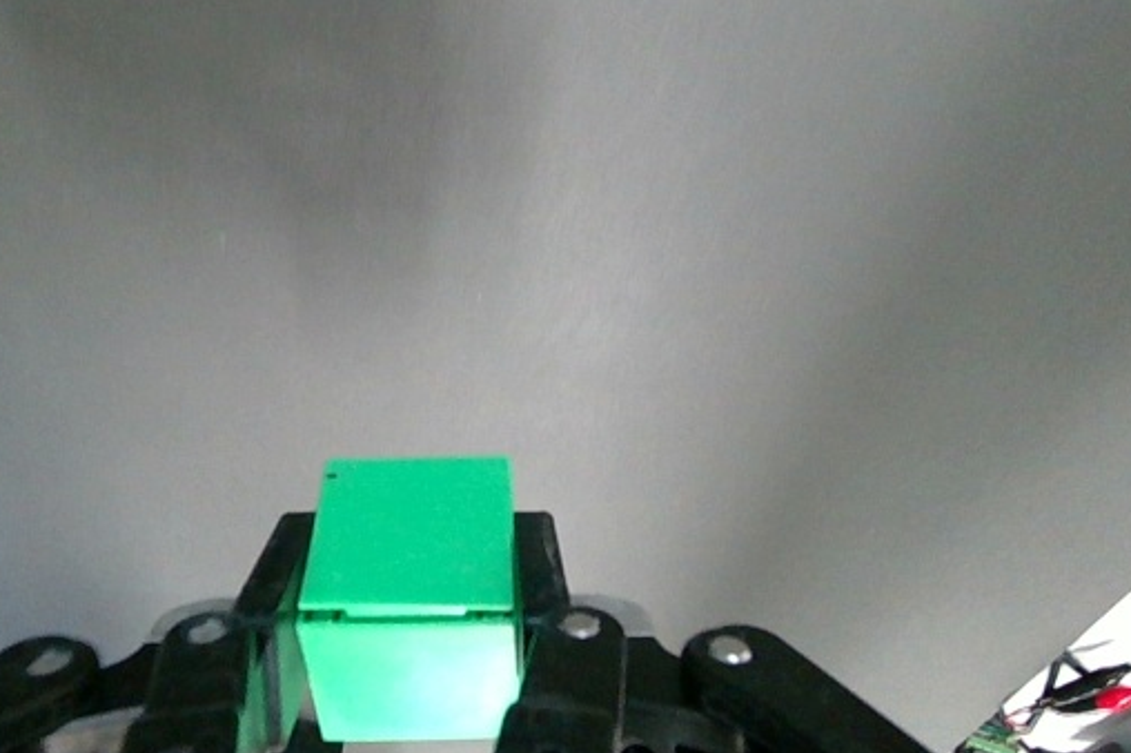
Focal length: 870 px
need width of the green cube
The green cube is approximately 3.3 centimetres in width.
i need the depth for the green cube
The range from the camera to the green cube is 13.2 centimetres.
